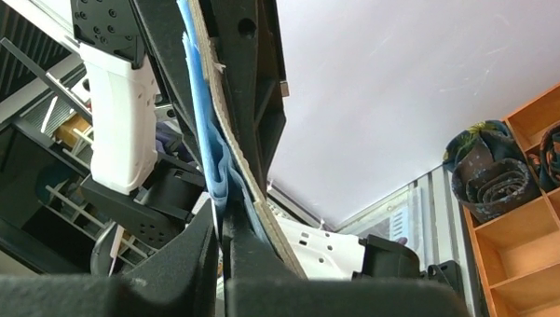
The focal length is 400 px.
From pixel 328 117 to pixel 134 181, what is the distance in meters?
0.392

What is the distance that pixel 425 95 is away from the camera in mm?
646

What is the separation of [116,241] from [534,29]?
65.7cm

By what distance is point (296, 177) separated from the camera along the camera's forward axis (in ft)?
2.675

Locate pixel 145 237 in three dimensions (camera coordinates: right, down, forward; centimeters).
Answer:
(-15.4, 9.0, 44.7)

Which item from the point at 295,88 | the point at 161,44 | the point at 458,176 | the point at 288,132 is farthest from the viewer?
the point at 288,132

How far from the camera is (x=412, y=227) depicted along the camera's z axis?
2.198 feet

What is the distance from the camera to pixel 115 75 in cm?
33.7

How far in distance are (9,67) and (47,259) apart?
2005mm

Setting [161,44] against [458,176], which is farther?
[458,176]

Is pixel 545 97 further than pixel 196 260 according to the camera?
Yes

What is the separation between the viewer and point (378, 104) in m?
0.676

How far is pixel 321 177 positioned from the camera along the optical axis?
31.52 inches

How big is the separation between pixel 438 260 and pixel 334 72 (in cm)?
31.9

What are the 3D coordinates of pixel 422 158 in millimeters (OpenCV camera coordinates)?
(244, 1, 719)

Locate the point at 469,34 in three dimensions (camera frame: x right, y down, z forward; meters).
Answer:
(0.259, -0.172, 0.576)

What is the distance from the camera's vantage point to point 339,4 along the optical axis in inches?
23.19

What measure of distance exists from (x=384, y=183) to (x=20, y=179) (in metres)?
4.446

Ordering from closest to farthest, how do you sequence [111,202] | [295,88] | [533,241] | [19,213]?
[111,202] < [533,241] < [295,88] < [19,213]

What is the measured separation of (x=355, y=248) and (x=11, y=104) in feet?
15.257

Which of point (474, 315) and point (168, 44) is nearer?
point (168, 44)

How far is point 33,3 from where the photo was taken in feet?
2.239

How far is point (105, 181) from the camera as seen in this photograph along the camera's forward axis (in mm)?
420
